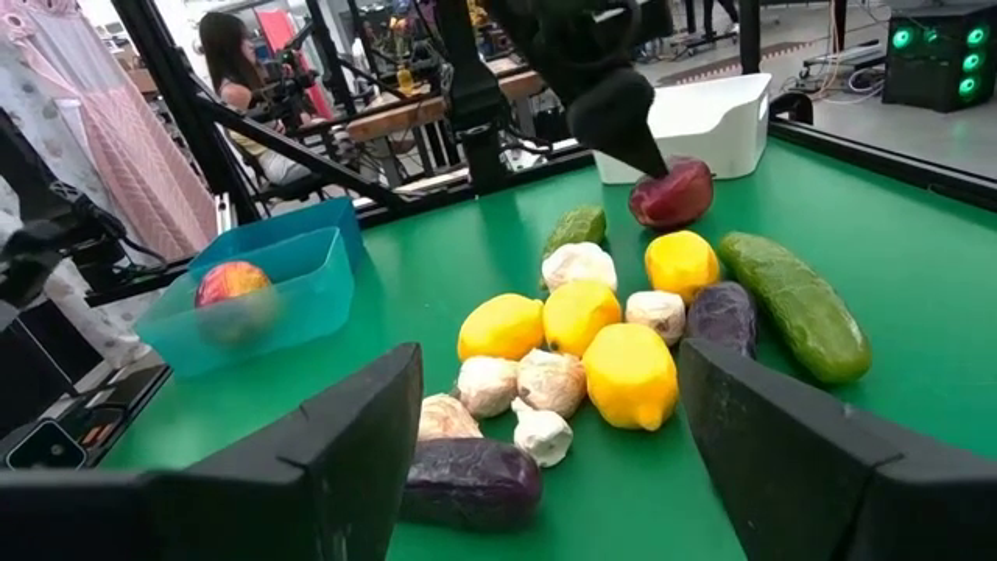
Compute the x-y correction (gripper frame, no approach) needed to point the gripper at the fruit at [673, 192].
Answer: Move the gripper 15.5 cm right and 3.4 cm down.
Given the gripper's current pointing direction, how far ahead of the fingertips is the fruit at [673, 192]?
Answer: That'd be 37.9 cm.
